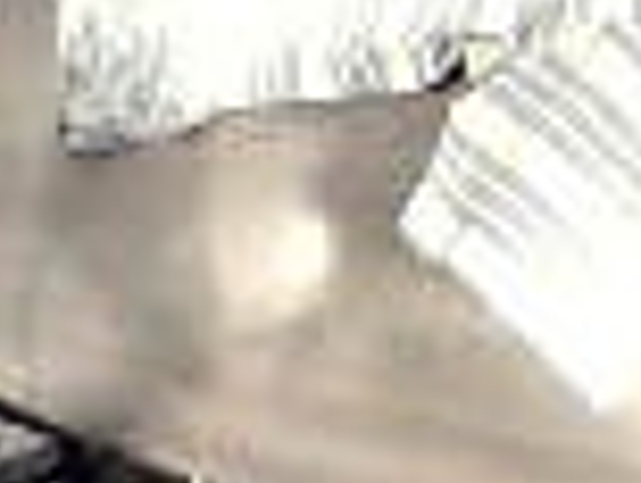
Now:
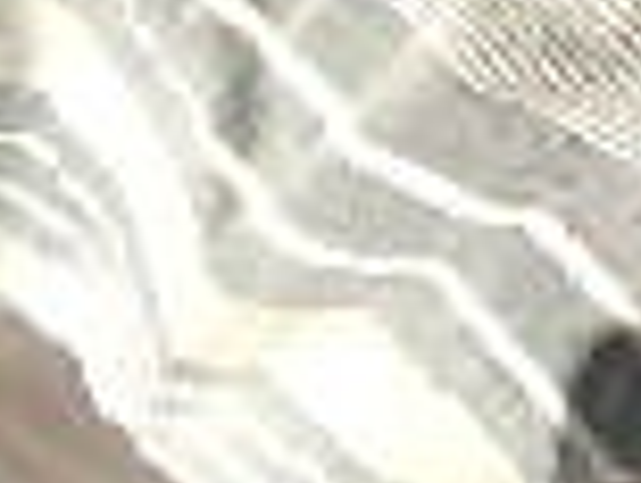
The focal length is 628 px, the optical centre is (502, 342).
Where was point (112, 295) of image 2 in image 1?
[535, 257]
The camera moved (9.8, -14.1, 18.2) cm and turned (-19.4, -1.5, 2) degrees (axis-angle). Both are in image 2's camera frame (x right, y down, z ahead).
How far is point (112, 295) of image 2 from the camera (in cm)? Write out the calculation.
In image 1: (535, 257)
Lens distortion: too large to triangulate
Depth ~ 11.0 cm
